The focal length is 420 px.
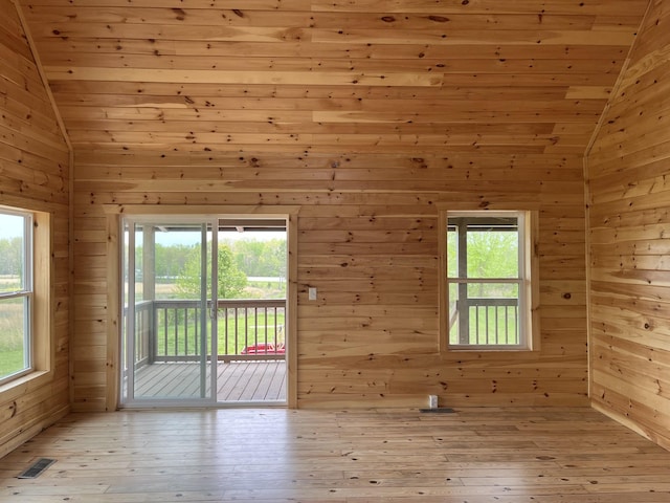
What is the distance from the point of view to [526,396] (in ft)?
13.5

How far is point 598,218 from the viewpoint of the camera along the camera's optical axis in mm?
4016

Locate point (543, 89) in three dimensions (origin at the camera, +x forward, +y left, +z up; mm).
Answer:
(3574, -1774, 1374)

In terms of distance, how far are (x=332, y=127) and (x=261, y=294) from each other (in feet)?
15.0

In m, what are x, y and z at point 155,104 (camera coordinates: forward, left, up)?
(3.59, 1.53, 1.26)

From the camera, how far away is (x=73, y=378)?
157 inches

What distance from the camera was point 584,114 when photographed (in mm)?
3812

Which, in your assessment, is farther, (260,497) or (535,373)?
(535,373)

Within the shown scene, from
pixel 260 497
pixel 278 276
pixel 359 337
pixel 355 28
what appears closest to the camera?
pixel 260 497

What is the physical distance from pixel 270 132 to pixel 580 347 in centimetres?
364

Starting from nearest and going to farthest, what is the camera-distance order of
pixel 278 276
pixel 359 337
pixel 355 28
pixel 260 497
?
1. pixel 260 497
2. pixel 355 28
3. pixel 359 337
4. pixel 278 276

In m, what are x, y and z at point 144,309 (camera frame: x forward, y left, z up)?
(4.14, 1.87, -0.57)

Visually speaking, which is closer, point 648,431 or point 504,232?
point 648,431

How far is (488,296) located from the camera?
14.0ft

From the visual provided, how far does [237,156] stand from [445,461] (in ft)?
10.3

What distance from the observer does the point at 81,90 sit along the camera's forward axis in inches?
138

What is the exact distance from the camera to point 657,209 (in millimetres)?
3299

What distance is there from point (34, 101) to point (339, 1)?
101 inches

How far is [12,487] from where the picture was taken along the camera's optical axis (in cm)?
266

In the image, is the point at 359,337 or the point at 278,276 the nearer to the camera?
the point at 359,337

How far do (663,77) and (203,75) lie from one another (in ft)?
11.7

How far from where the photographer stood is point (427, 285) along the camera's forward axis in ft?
13.5

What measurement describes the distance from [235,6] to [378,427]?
11.5 ft
